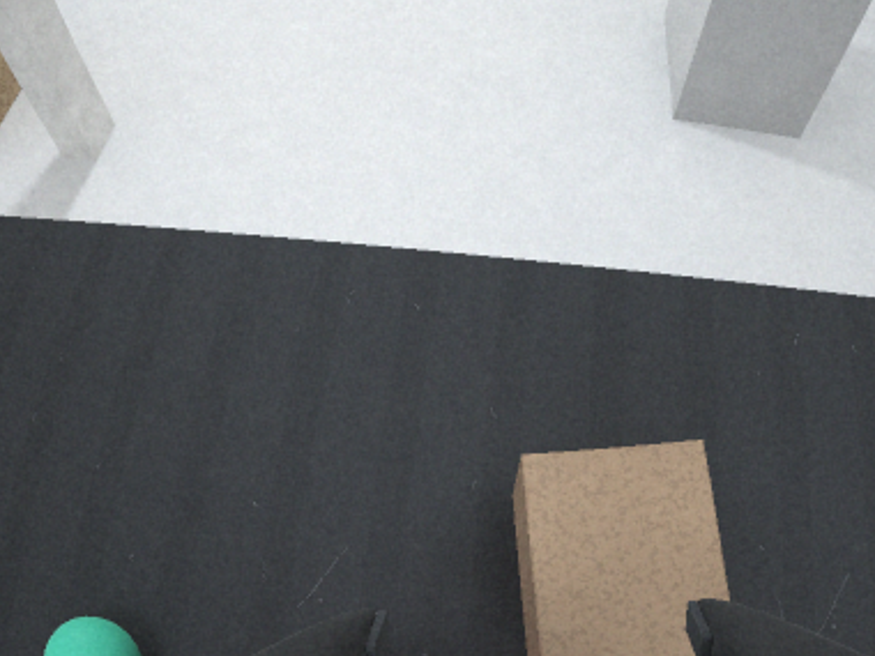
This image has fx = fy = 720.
Tool tip moves 10cm along its heading. Still short of the box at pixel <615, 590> afterwards? Answer yes or no.
no
I need to center on the box. Shift left or right?
Going by the photo, right.
Compute the lateral displacement of the spot at pixel <295, 622> from the center of the fingertips. Report lengths in centimetres.
9.1cm left to line up with the spot at pixel <295, 622>.
Robot, is the spot at pixel <42, 532> under 50cm from your finger tips? Answer yes or no.
yes
